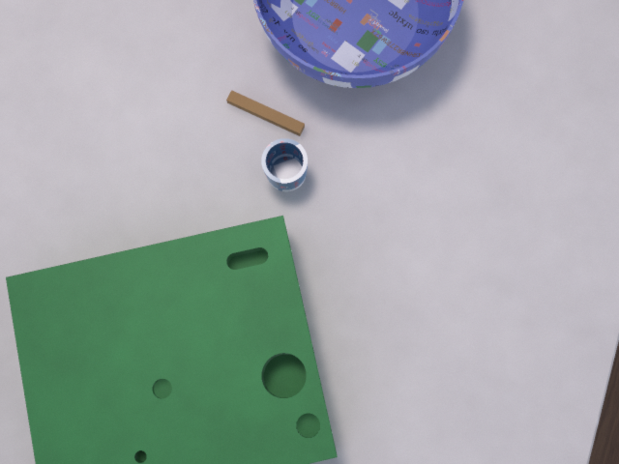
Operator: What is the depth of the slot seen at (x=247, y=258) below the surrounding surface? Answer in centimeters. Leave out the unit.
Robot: 1.5
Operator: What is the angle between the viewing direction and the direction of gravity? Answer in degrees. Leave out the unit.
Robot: 10
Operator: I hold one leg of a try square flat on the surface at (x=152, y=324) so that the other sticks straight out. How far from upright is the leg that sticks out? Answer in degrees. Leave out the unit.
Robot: 0
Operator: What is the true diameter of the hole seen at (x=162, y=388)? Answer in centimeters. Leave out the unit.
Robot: 1.4
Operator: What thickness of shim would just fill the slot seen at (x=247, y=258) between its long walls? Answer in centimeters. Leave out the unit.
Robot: 1.3
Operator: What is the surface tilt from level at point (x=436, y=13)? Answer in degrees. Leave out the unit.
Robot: 54
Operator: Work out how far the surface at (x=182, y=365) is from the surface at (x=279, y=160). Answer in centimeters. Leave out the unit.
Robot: 18.9
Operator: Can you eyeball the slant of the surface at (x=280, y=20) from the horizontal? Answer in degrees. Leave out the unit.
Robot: 49
